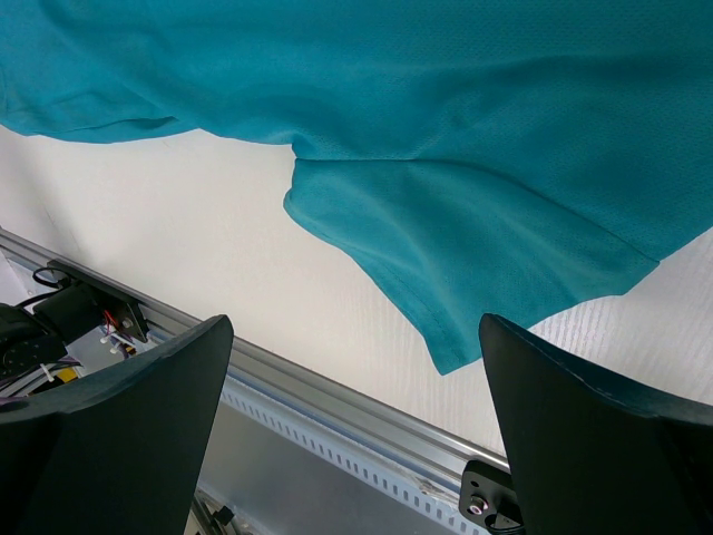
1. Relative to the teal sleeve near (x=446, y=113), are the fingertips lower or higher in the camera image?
lower
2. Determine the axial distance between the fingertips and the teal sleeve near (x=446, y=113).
3.6 in
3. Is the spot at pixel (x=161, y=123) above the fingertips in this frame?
yes
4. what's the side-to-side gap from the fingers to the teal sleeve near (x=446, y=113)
1.6 in to the right
